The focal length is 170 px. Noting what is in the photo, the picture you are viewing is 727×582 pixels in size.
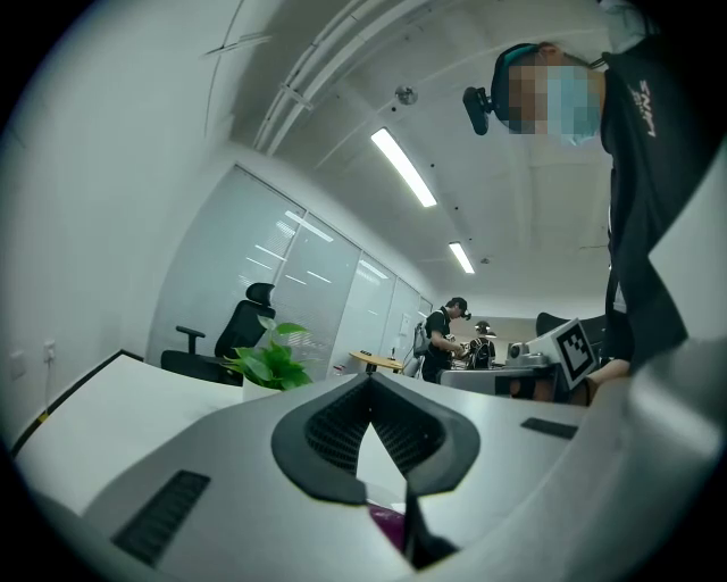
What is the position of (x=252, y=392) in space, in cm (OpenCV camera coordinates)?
(-21.3, 19.3, 26.0)

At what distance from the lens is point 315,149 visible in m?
2.21

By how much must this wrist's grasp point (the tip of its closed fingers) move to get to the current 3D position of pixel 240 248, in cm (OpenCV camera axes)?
(-139.9, -52.2, 151.2)

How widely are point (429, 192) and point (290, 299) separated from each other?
2.19 metres

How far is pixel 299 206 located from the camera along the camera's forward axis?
209.3cm

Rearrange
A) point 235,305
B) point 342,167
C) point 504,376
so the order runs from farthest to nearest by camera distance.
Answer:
1. point 342,167
2. point 235,305
3. point 504,376

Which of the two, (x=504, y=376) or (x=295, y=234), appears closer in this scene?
(x=504, y=376)

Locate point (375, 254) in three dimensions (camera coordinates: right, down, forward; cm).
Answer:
(17.7, -67.3, 309.8)

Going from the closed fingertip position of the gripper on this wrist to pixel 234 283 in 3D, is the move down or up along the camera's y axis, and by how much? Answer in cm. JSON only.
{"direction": "up", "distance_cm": 12.9}

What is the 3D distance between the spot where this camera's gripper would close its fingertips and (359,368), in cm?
290.9

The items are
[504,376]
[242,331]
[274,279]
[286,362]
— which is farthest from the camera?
[274,279]

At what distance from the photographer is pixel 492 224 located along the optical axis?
2816 millimetres

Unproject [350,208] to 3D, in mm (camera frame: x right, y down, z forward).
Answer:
(-258, -1377, 2700)

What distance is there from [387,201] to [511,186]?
6.992 ft

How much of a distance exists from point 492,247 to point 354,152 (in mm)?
3455

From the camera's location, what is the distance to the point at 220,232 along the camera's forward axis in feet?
4.82

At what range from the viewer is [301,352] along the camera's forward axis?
208.9 centimetres

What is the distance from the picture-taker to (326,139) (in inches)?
82.35

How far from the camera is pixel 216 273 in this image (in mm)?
1457

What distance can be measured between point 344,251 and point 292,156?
1.63 meters

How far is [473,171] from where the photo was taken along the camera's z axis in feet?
6.72

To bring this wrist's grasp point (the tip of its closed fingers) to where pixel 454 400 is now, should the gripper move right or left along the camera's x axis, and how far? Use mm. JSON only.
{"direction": "right", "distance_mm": 32}

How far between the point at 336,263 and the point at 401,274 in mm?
1656

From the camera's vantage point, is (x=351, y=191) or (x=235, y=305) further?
(x=351, y=191)

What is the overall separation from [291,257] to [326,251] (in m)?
0.54

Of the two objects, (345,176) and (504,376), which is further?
(345,176)

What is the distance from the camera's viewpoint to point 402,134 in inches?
73.71
